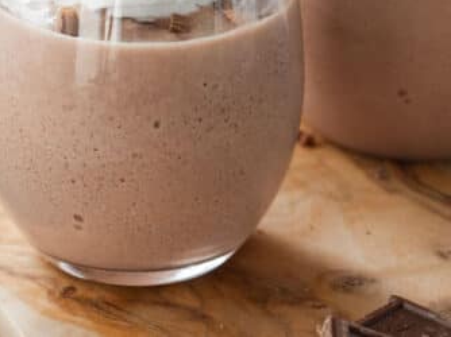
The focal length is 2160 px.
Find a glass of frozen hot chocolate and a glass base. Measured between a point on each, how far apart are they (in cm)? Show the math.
Glass of frozen hot chocolate: at (139, 46), depth ≈ 55.0 cm
Glass base: at (141, 275), depth ≈ 58.9 cm
Difference in the image plane ≈ 6.4 cm
Depth difference = 58.9 - 55.0 = 3.9 cm
Straight-line distance = √(difference in the image plane² + depth difference²) = √(6.4² + 3.9²) = 7.5 cm
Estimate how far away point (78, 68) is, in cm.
55.4
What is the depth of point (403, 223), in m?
0.632
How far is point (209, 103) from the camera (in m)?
0.560
